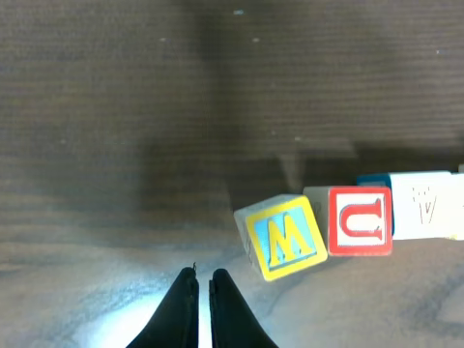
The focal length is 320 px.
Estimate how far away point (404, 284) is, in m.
0.17
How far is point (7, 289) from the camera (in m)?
0.15
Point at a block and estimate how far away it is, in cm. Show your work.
Location: (351, 207)
Edges: (348, 187), (348, 255)
Span in pixels = 255 - 187 = 68 px
Real span ≈ 3.0 cm
Distance = focal length × real span / span in pixels = 320 × 3.0 / 68 = 14.1 cm
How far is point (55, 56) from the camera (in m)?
0.16
